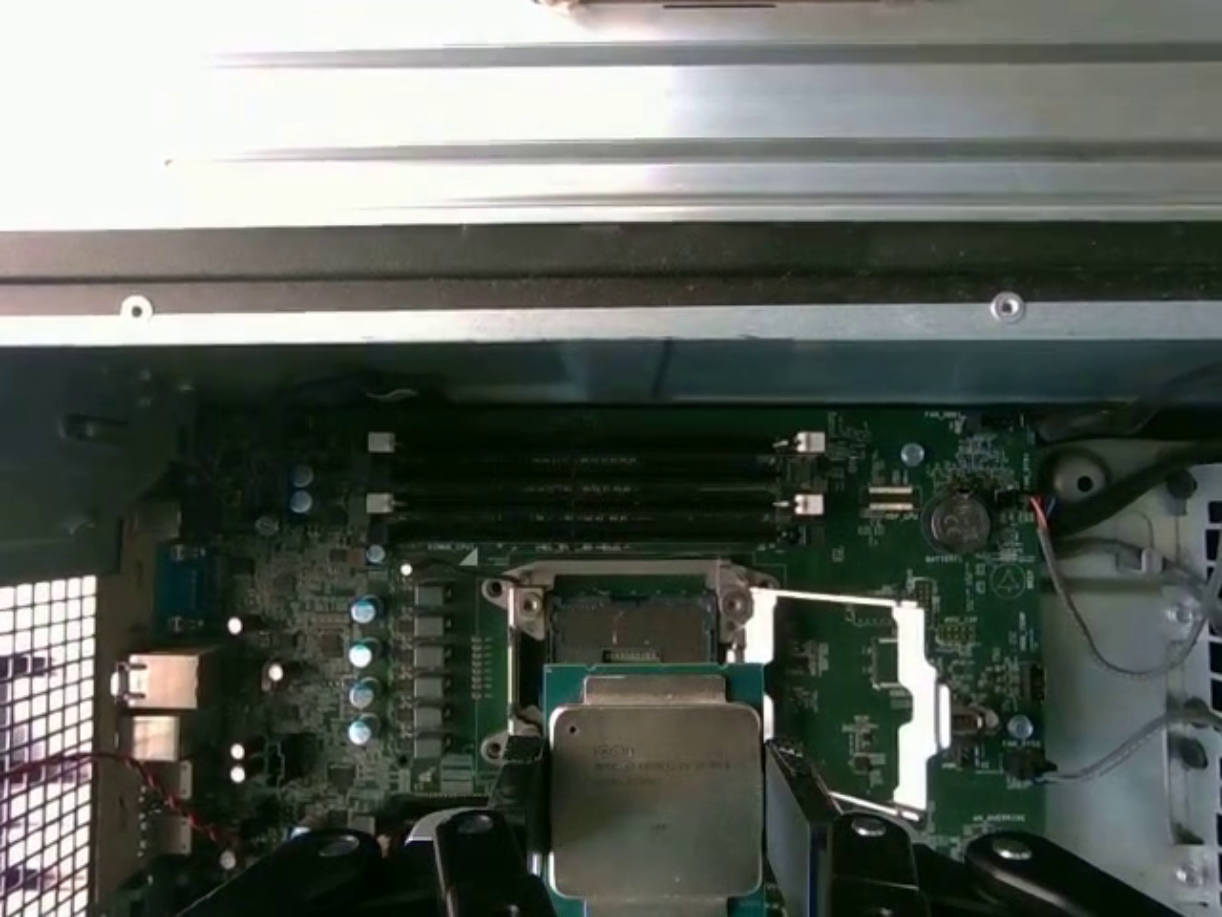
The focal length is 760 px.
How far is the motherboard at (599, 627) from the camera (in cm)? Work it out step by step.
True size: about 30.3 cm
Endpoints: (156, 622), (1037, 632)
Size in pixels = sqrt((1037 - 156)^2 + (632 - 622)^2) = 881 px
Depth = focal length * true size / size in pixels = 760 * 30.3 / 881 = 26.1 cm
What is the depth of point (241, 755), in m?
0.25
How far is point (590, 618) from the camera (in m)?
0.26
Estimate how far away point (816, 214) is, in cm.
28.7
